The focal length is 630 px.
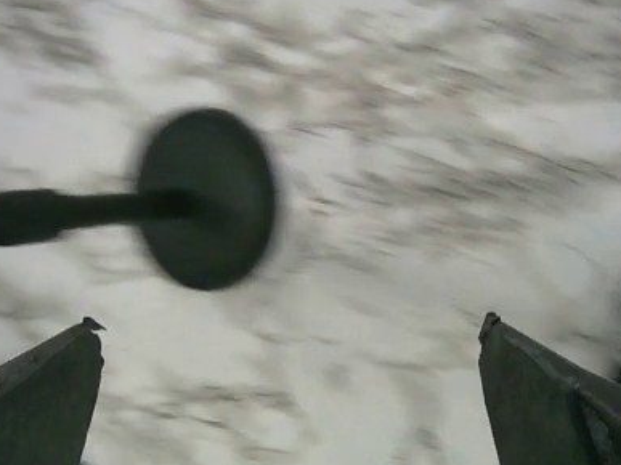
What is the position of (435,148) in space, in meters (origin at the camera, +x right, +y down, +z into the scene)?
(0.061, -0.041, 0.308)

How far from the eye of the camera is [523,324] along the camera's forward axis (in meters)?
0.296

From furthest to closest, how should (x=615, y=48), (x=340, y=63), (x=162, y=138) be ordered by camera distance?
1. (x=162, y=138)
2. (x=340, y=63)
3. (x=615, y=48)

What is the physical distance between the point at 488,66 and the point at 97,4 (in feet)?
0.858

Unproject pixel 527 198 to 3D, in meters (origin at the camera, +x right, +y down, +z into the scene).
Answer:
(0.099, -0.016, 0.289)

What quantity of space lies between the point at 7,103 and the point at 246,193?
23.3 cm

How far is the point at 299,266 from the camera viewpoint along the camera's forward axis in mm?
355

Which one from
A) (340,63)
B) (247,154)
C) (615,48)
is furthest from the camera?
(247,154)

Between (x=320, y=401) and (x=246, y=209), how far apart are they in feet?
0.385

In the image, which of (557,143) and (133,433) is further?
(133,433)

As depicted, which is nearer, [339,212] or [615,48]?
[615,48]

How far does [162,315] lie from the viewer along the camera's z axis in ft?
1.355

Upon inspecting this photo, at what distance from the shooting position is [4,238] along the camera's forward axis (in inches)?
10.76

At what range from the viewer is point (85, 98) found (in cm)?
42.7

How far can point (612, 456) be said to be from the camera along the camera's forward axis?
3.17 inches

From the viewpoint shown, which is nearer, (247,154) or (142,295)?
(247,154)

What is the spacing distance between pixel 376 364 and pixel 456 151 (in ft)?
0.395

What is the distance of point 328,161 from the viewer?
339mm

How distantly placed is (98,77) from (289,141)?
0.508 feet

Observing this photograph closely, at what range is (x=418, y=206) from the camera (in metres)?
0.316

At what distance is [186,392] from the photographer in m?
0.410

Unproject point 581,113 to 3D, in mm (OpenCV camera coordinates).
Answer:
(118, -52, 274)

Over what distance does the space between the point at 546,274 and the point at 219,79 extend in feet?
0.692
